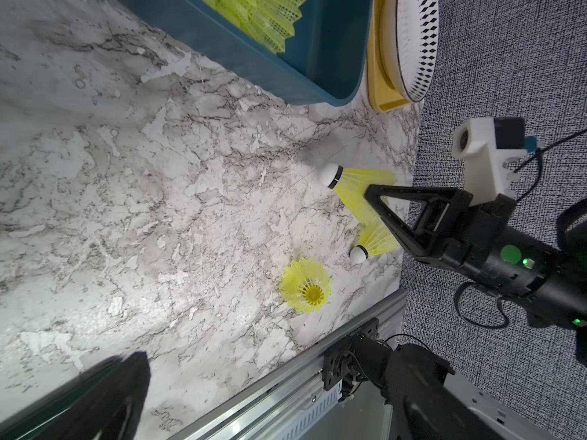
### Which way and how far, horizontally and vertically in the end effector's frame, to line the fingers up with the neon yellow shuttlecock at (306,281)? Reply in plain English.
It's 5.7 cm to the right and 12.2 cm down in the gripper's frame.

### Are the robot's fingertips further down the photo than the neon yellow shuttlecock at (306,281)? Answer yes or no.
Yes.

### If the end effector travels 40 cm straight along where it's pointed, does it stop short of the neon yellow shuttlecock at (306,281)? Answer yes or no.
No.

